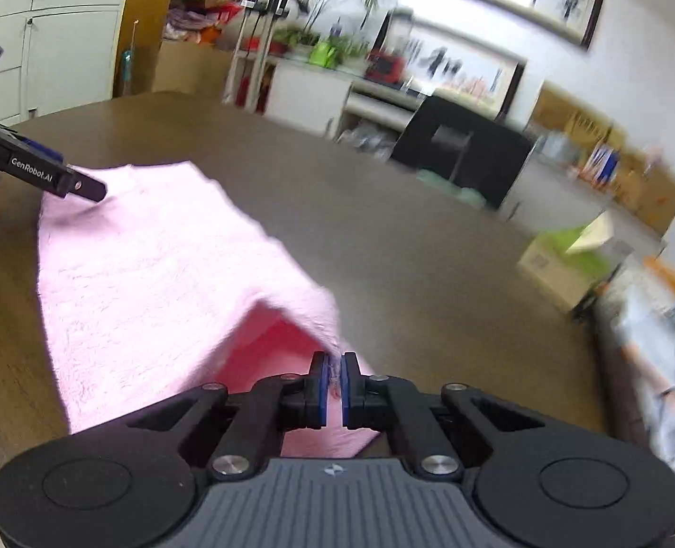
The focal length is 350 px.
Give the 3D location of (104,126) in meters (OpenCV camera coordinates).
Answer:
(-0.399, -0.256, 0.469)

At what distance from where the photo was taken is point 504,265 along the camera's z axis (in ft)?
1.39

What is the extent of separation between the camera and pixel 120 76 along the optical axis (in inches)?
44.18

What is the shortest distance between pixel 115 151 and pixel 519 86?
198.6 centimetres

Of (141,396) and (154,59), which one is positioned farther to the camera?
(154,59)

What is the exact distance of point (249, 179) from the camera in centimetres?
41.7

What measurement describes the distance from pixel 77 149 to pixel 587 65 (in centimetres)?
225.5

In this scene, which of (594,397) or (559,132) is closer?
(594,397)

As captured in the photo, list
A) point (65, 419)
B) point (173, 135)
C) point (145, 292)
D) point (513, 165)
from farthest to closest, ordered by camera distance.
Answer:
1. point (513, 165)
2. point (173, 135)
3. point (145, 292)
4. point (65, 419)

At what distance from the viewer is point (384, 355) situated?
24.5 cm

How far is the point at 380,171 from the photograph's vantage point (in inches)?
22.69

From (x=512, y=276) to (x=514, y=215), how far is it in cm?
121.8

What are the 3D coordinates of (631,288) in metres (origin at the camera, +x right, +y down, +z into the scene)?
(0.420, 0.018, 0.374)

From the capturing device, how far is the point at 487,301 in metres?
0.34

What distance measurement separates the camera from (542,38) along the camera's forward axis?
139.2 cm

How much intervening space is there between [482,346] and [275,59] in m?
1.71

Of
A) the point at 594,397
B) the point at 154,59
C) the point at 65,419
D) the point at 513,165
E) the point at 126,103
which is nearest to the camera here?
the point at 65,419

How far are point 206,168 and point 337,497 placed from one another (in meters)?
0.43

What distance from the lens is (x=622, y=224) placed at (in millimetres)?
1197

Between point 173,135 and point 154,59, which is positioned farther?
point 154,59

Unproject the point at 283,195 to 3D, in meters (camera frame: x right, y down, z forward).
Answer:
(-0.063, -0.093, 0.405)

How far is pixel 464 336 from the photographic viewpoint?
287 millimetres

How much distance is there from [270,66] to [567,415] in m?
1.83
